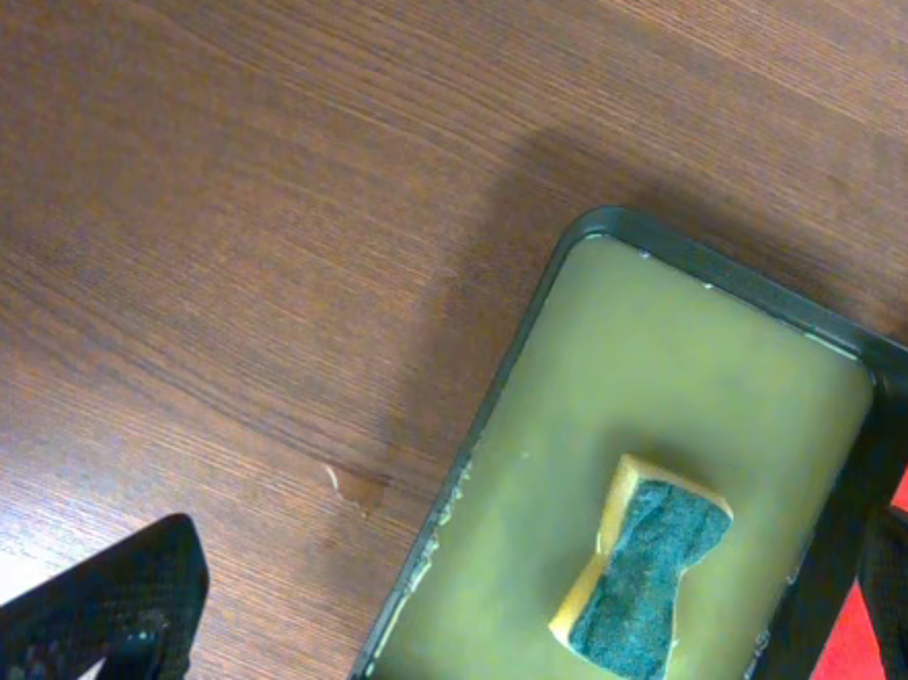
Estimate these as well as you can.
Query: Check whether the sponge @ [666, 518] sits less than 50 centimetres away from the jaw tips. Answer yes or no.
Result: yes
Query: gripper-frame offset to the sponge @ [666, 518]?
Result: right: 5.8 centimetres, then down: 14.6 centimetres, then forward: 16.1 centimetres
